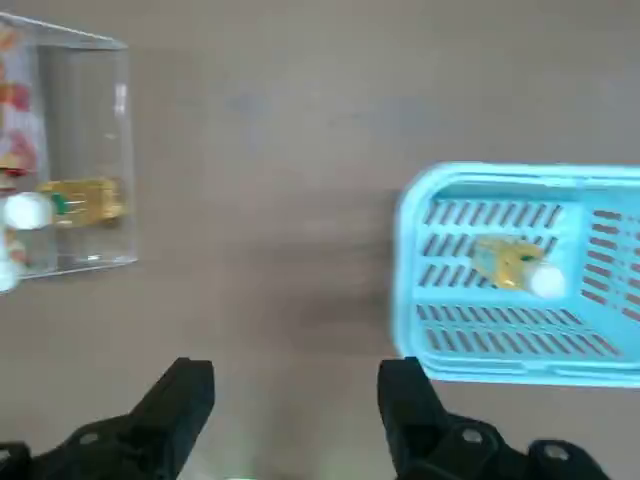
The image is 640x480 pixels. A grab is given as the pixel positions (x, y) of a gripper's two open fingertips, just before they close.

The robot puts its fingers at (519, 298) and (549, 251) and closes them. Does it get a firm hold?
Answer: Yes

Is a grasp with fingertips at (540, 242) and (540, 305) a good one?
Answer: Yes

